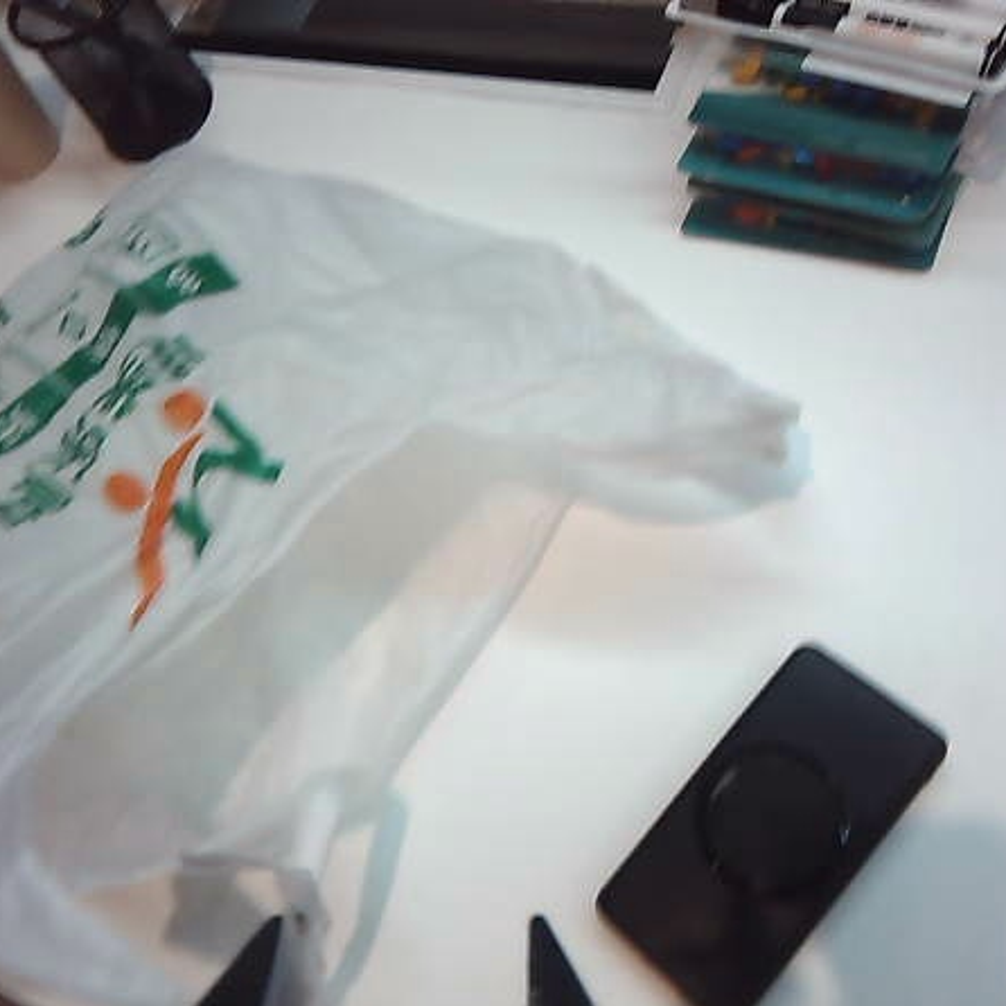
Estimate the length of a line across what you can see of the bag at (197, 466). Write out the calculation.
Physical size ≈ 28.4 cm
Opposite edges: (29, 269), (421, 727)
Apparent size = √((421 - 29)² + (727 - 269)²) = 603 px
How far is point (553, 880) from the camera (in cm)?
43.5
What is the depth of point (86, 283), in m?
0.468
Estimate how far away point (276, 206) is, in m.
0.497
